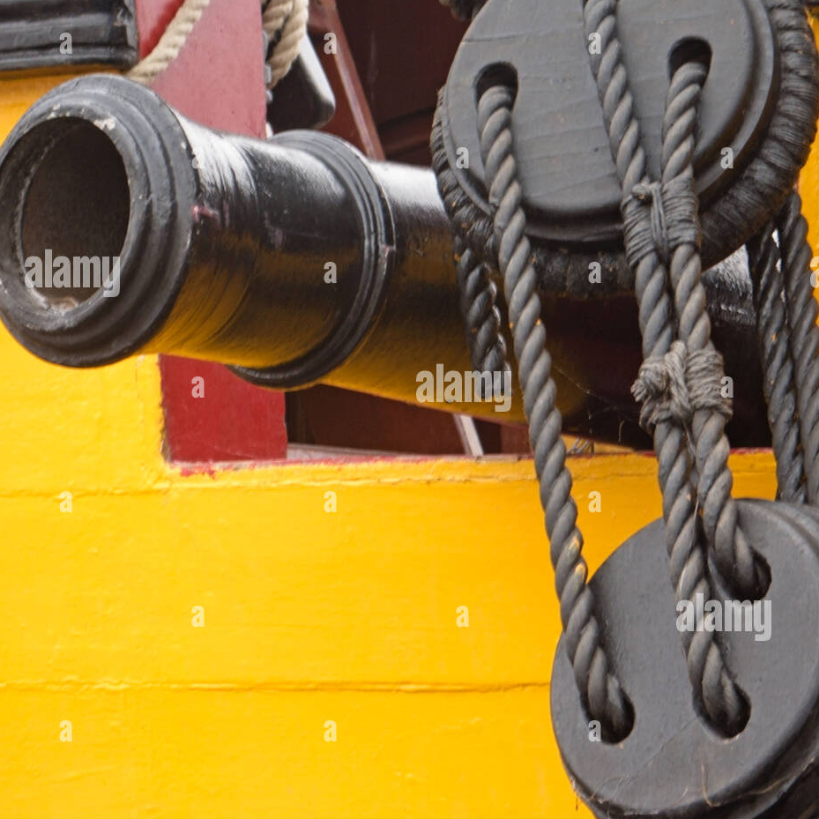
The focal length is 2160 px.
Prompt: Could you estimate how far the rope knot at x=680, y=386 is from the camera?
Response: ~140 cm

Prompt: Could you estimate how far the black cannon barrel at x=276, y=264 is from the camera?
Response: ~151 cm

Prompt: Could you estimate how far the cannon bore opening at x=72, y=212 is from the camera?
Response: ~152 cm

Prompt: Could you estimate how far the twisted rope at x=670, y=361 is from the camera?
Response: ~140 cm

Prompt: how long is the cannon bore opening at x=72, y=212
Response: ~13 cm

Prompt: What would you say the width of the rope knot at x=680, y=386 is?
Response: ~6 cm

